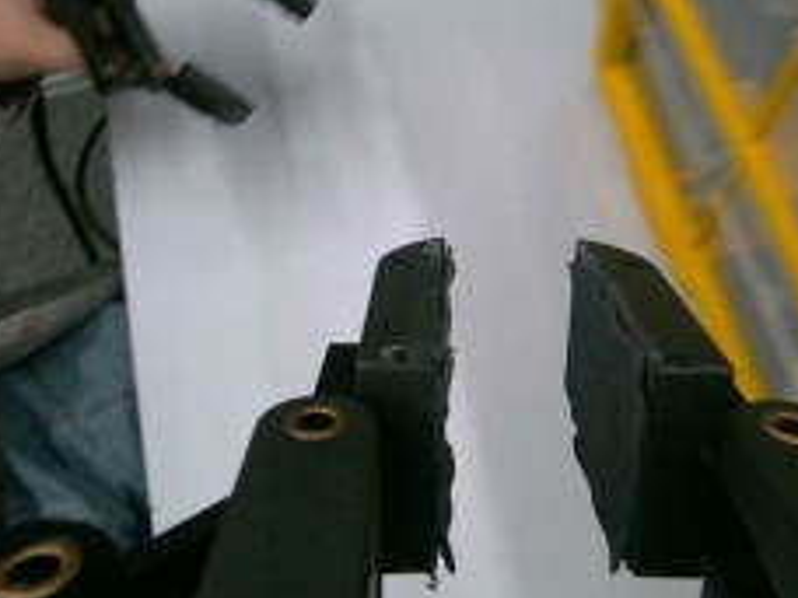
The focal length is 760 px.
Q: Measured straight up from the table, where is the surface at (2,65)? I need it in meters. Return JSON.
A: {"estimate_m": 0.094}
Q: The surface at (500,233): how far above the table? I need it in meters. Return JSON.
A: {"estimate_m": 0.000}
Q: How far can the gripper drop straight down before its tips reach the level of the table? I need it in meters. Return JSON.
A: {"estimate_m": 0.281}
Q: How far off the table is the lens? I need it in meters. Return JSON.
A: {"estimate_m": 0.384}
